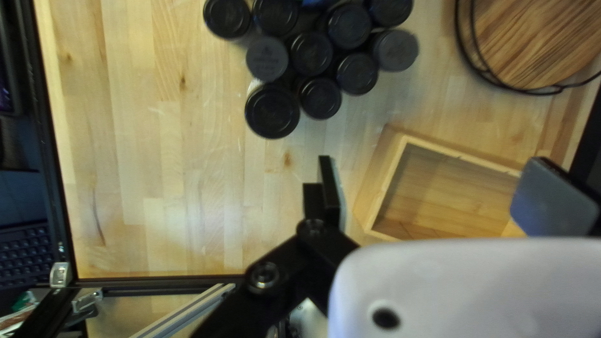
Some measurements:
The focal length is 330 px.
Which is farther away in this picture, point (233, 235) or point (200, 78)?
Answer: point (233, 235)
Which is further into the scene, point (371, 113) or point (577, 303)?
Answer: point (371, 113)
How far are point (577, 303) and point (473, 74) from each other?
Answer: 470mm
